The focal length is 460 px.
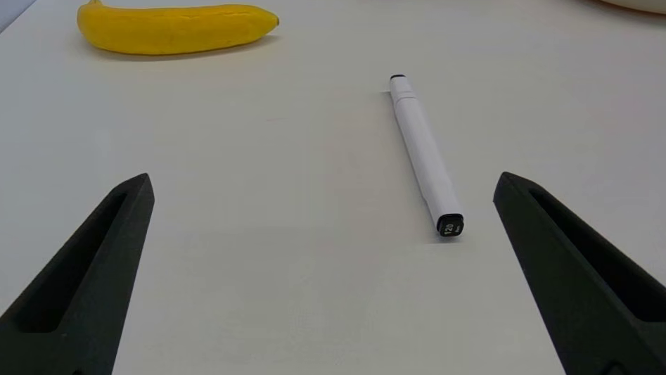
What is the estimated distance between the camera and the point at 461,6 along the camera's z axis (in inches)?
19.31

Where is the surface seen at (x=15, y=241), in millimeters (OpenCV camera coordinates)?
(-168, 28, 224)

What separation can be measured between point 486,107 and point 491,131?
0.031 metres

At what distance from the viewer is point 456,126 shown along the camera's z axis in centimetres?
31.5

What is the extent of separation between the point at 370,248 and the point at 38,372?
178 mm

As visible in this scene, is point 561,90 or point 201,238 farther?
point 561,90

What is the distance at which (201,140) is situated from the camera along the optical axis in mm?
298

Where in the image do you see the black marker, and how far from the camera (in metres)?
[425,153], 0.277 metres

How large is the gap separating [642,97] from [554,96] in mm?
63

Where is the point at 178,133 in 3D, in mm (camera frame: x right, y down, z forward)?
(-105, -37, 303)

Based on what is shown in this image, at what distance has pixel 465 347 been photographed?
0.188 m

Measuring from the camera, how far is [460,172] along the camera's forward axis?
0.278 meters

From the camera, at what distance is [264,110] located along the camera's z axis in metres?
0.328

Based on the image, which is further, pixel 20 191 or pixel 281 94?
pixel 281 94

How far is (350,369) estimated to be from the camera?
0.179 m

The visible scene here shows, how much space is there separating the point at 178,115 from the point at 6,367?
27.8 centimetres

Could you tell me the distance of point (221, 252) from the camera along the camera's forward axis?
22.4 centimetres

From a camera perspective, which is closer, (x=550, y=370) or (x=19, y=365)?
(x=19, y=365)
